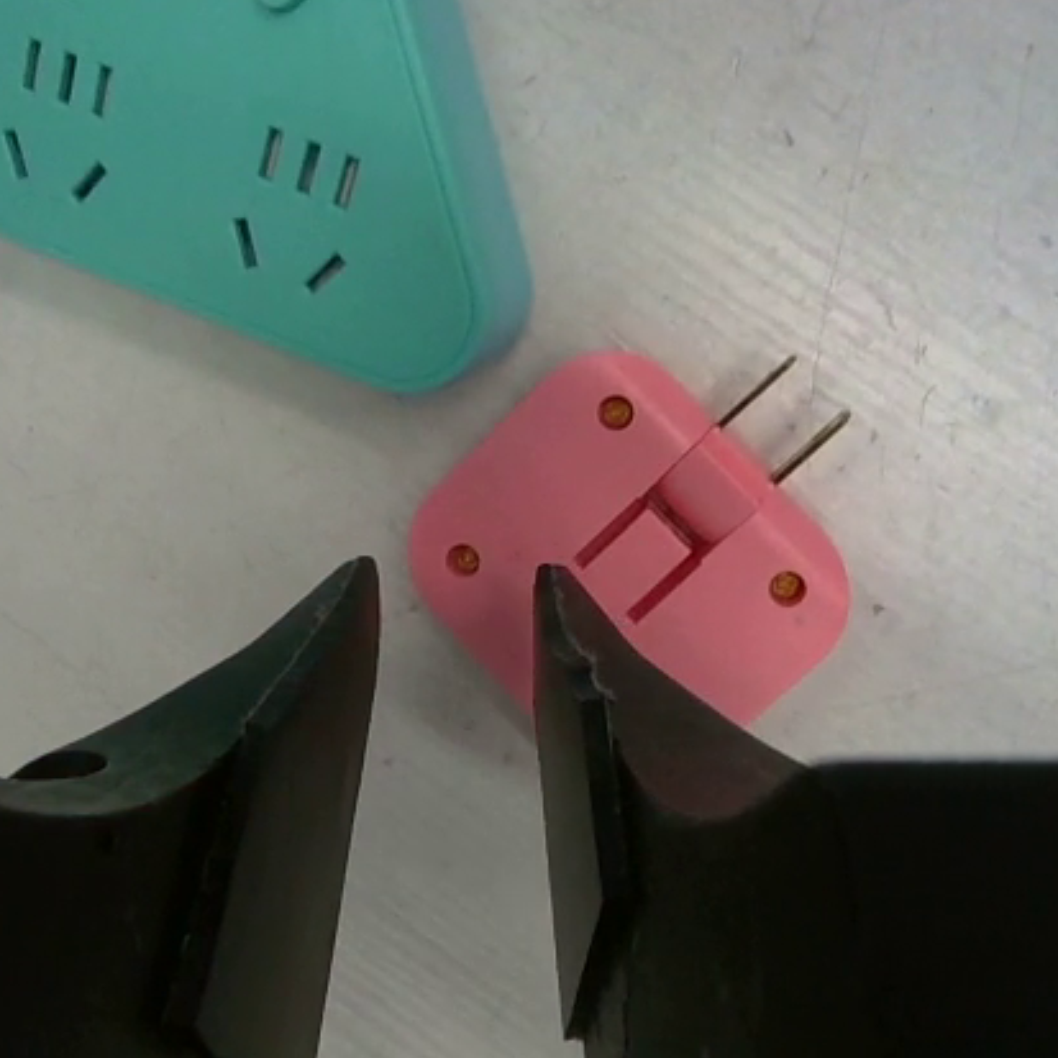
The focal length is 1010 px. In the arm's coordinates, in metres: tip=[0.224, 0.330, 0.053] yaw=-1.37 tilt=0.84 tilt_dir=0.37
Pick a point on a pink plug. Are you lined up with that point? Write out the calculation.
Pink plug: at (610, 477)
Where the gripper would land, going straight down: (482, 569)
Error right in the picture ≈ 0.022 m
Error up in the picture ≈ 0.016 m
Picture right, in the arm's axes = (cos(yaw), sin(yaw)) = (cos(-1.37), sin(-1.37)) = (0.199, -0.980)
Picture up, in the arm's axes = (-sin(yaw), cos(yaw)) = (0.980, 0.199)
Move = error right × picture right + error up × picture up = 0.022 × (0.199, -0.980) + 0.016 × (0.980, 0.199) = (0.020, -0.018) m
Target = tip + move = (0.224, 0.330) + (0.020, -0.018) = (0.244, 0.312) m
Length of the move = √(0.020² + (-0.018)²) = 0.027 m
Lined up (within 0.02 m)? 0.027 ≥ 0.02, so no
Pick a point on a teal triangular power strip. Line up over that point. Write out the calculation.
Teal triangular power strip: at (178, 67)
Where the gripper would land, going straight down: (482, 569)
Error right in the picture ≈ -0.043 m
Error up in the picture ≈ 0.078 m
Picture right, in the arm's axes = (cos(yaw), sin(yaw)) = (cos(-1.37), sin(-1.37)) = (0.199, -0.980)
Picture up, in the arm's axes = (-sin(yaw), cos(yaw)) = (0.980, 0.199)
Move = error right × picture right + error up × picture up = -0.043 × (0.199, -0.980) + 0.078 × (0.980, 0.199) = (0.068, 0.058) m
Target = tip + move = (0.224, 0.330) + (0.068, 0.058) = (0.292, 0.388) m
Length of the move = √(0.068² + 0.058²) = 0.089 m
Lined up before moving (within 0.02 m)? 0.089 ≥ 0.02, so no
